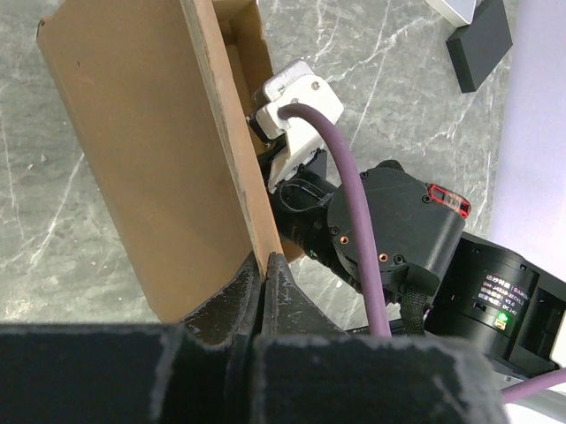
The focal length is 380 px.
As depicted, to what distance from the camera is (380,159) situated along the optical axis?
1.857ft

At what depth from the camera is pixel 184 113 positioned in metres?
0.174

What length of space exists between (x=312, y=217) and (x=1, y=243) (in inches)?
10.03

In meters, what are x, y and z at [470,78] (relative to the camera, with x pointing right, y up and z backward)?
(0.319, 0.227, -0.643)

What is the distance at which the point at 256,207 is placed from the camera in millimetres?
136

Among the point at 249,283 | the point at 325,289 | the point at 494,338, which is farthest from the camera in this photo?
the point at 325,289

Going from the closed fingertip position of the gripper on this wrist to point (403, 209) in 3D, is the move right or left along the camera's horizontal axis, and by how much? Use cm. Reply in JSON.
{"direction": "right", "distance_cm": 6.7}

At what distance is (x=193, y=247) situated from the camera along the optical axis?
214 mm

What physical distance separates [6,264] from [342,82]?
0.422 m

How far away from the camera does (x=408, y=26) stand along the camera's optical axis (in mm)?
569

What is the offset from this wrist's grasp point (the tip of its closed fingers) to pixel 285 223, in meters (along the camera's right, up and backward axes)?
(0.007, 0.009, -0.138)

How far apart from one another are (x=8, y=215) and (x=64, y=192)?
1.78 inches

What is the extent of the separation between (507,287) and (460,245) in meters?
0.040

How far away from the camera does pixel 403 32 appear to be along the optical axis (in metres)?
0.565

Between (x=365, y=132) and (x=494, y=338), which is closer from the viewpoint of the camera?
(x=494, y=338)

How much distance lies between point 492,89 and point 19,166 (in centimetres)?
77.8

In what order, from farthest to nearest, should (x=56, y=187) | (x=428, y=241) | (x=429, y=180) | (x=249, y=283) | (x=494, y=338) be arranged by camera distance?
(x=429, y=180)
(x=56, y=187)
(x=494, y=338)
(x=428, y=241)
(x=249, y=283)

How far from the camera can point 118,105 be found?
0.753 ft

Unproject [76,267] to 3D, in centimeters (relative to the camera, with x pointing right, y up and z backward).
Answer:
(-18.7, -5.0, -34.5)

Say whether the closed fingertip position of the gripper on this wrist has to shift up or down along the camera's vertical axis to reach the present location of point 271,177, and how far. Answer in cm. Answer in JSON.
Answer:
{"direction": "up", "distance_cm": 4.2}

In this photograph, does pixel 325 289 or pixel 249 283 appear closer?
pixel 249 283

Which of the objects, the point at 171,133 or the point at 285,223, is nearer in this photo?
the point at 171,133

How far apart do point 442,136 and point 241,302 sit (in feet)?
2.121

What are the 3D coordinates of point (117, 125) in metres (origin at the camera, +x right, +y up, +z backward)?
(-0.105, 0.055, -0.242)

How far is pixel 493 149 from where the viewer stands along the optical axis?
2.509ft

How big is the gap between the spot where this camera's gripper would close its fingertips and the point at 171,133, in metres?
0.086

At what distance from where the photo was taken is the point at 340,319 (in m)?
0.555
